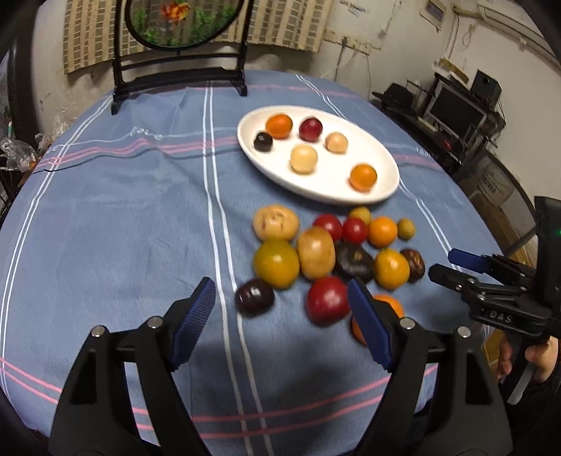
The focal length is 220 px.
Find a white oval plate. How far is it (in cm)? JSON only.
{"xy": [326, 184], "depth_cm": 28.0}
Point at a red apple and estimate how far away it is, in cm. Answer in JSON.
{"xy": [326, 301], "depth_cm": 15.1}
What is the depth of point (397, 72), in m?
1.087
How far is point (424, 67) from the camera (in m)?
1.018
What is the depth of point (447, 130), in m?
1.065
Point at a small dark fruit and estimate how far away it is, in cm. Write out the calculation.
Position in the image: (254, 298)
Edge pixels: (247, 281), (260, 313)
Span in pixels = sqrt((260 - 247)^2 + (313 - 281)^2) = 35 px
Real span: about 2.6 cm
Distance from the camera = focal length * real span / span in pixels = 220 * 2.6 / 35 = 16.3 cm
